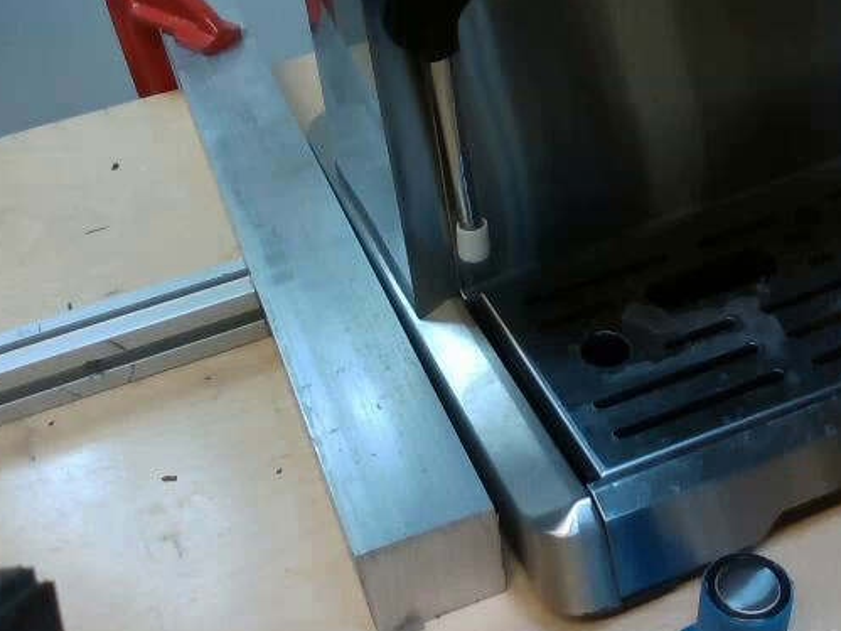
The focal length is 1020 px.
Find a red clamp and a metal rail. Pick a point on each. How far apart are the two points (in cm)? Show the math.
Red clamp: at (166, 9), depth ≈ 62.6 cm
Metal rail: at (63, 346), depth ≈ 47.1 cm
Gap across the image ≈ 21.3 cm
Depth gap = 62.6 - 47.1 = 15.5 cm
Distance = √(gap across the image² + depth gap²) = √(21.3² + 15.5²) = 26.3 cm
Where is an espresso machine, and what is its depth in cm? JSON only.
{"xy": [685, 152], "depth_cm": 41.3}
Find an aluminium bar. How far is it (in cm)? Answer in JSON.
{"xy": [322, 324], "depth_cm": 42.3}
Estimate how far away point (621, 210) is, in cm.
41.9
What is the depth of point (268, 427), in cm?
45.7
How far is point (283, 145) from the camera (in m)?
0.528
